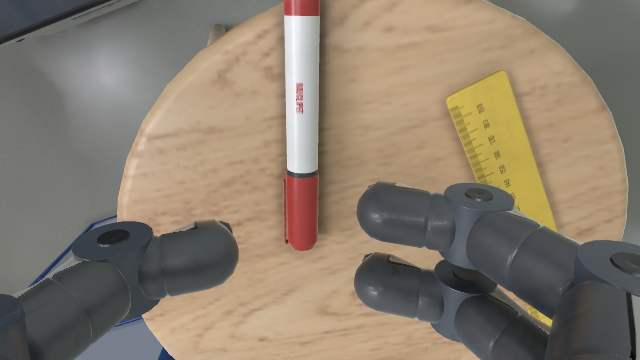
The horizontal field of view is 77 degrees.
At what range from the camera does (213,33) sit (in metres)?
0.686

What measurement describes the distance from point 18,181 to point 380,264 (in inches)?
42.40

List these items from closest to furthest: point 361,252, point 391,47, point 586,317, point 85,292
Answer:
point 586,317 < point 85,292 < point 391,47 < point 361,252

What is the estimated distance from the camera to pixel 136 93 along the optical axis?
2.793 feet

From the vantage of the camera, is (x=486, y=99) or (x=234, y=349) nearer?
(x=486, y=99)

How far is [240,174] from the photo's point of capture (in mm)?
233

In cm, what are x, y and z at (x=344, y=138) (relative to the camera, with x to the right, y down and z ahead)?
(1.4, -2.3, 22.7)

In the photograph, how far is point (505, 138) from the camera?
22.5 cm

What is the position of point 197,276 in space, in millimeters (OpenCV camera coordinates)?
(-31, 24, 100)

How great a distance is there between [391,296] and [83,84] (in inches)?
36.40

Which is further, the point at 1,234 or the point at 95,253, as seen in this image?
the point at 1,234

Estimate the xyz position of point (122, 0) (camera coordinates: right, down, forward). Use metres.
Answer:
(-0.327, -0.297, 0.666)

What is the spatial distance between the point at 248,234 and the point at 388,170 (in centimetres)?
9.5

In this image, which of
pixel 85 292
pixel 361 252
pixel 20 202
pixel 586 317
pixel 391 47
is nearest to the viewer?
pixel 586 317

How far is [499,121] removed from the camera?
22.1cm

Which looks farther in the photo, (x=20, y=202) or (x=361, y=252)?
(x=20, y=202)

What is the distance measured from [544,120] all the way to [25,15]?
706 millimetres

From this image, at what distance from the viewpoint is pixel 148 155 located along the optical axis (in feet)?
0.740

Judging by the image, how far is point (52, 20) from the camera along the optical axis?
0.625 meters

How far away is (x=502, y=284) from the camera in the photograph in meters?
0.087

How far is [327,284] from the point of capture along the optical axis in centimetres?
26.8

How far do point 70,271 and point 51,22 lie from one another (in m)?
0.705

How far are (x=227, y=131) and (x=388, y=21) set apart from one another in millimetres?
102
